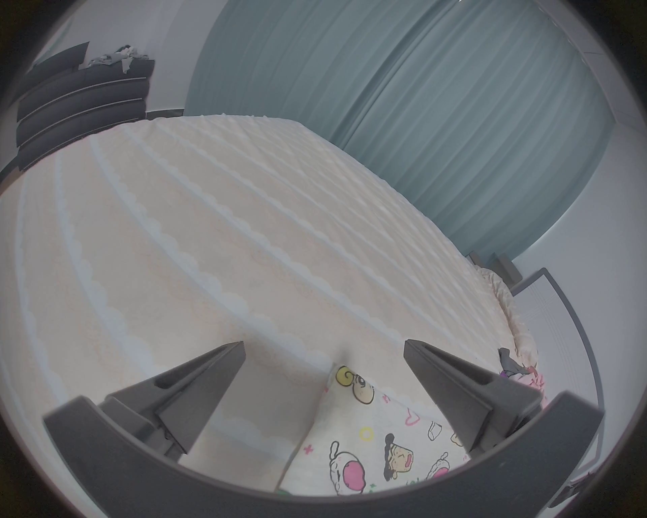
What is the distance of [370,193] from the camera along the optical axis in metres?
0.53

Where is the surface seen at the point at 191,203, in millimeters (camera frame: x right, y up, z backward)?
(-150, 63, -167)

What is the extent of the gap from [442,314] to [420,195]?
1028 mm

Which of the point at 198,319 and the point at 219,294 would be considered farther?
the point at 219,294

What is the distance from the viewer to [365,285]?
23.2 centimetres

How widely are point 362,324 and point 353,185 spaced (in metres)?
0.41

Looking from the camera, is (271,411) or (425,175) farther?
(425,175)

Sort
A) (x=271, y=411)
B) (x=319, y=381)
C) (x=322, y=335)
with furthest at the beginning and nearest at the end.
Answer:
1. (x=322, y=335)
2. (x=319, y=381)
3. (x=271, y=411)

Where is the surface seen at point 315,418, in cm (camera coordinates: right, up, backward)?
(-0.6, -12.2, -10.5)

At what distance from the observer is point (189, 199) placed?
168 millimetres

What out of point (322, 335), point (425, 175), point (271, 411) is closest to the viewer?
point (271, 411)

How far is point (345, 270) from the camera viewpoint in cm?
23.0

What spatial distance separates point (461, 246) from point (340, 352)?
147.4 cm

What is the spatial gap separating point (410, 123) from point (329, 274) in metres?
1.17

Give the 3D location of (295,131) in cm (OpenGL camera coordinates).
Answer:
(-11.6, 54.2, -63.9)

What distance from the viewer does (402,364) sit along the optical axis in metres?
0.18

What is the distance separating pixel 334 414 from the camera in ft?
0.35

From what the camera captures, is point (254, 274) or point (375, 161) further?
point (375, 161)

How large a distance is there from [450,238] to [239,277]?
146.3cm

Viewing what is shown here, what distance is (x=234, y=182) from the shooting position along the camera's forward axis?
229mm

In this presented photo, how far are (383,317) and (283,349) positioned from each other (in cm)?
13.6

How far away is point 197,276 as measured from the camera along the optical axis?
12.9cm

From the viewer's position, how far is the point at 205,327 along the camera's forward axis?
110 millimetres
